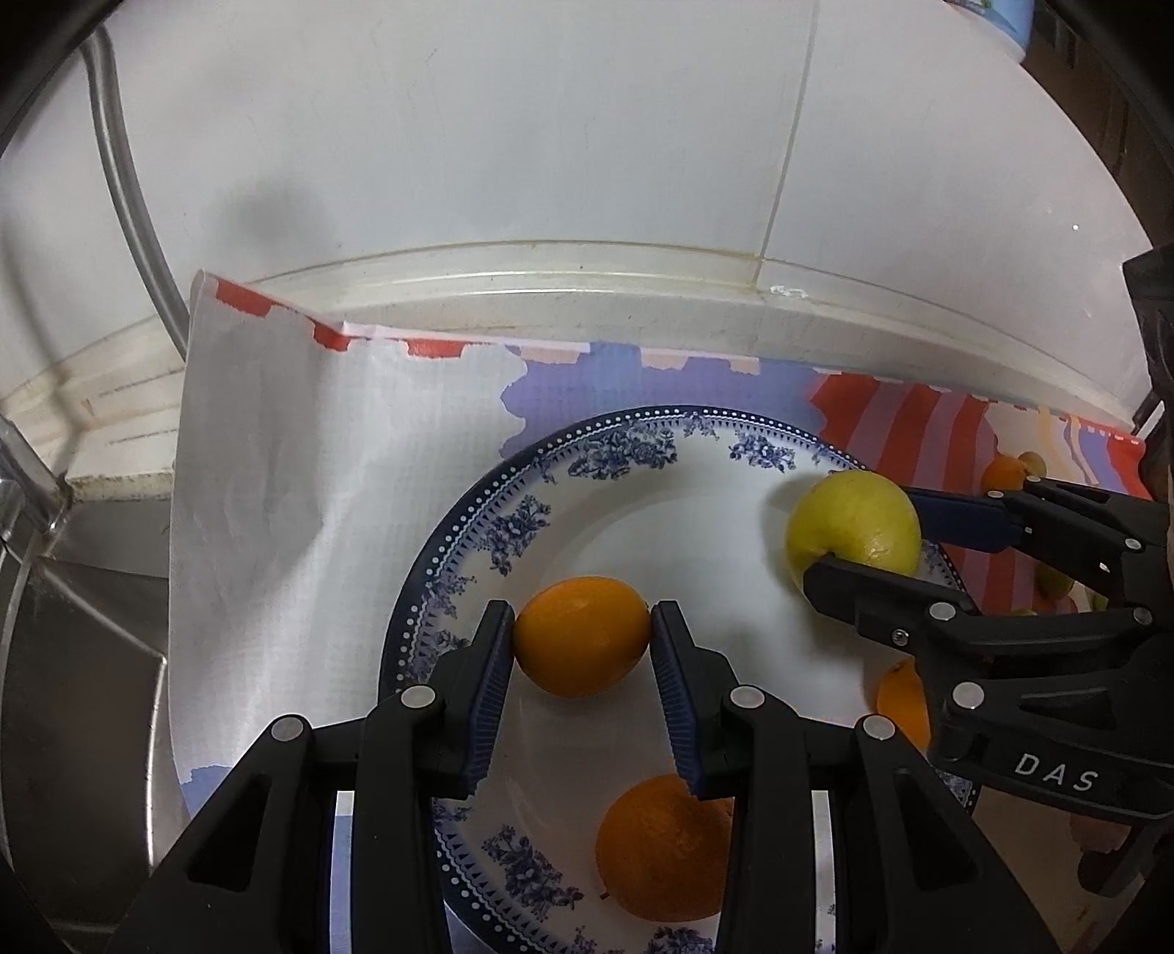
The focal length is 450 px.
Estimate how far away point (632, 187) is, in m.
0.159
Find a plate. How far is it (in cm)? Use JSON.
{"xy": [470, 529], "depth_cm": 14.6}
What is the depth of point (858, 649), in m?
0.135
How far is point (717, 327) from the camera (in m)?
0.203
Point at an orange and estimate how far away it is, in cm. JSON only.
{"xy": [580, 634], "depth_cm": 10.8}
